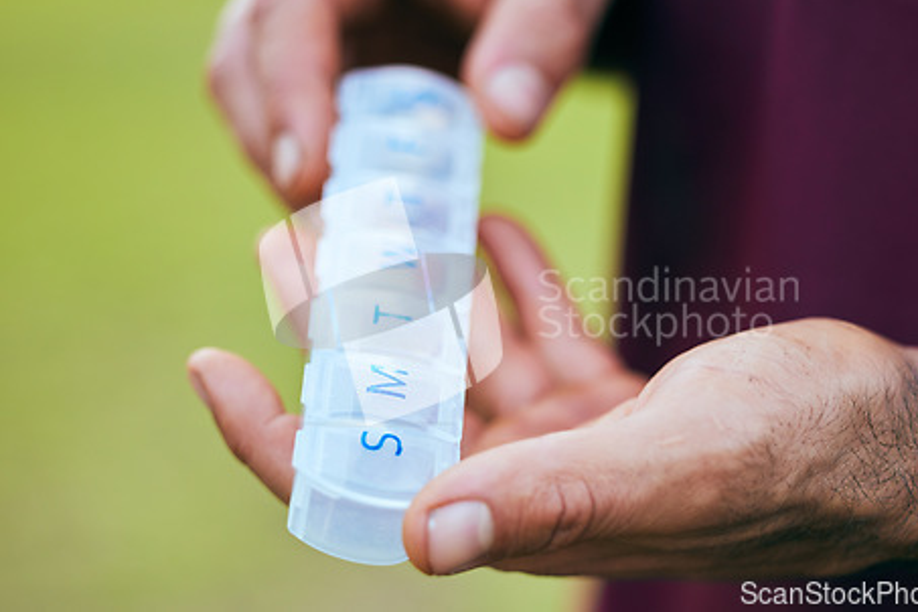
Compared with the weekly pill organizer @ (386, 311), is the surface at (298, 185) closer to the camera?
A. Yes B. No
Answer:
B.
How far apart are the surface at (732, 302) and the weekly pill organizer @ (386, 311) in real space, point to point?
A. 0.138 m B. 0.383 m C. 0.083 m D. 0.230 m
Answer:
A.
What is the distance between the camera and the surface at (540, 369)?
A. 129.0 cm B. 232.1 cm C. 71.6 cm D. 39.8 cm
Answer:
D.
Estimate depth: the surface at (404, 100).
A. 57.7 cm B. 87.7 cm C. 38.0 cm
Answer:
C.
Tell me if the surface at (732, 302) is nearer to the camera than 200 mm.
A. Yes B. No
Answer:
B.
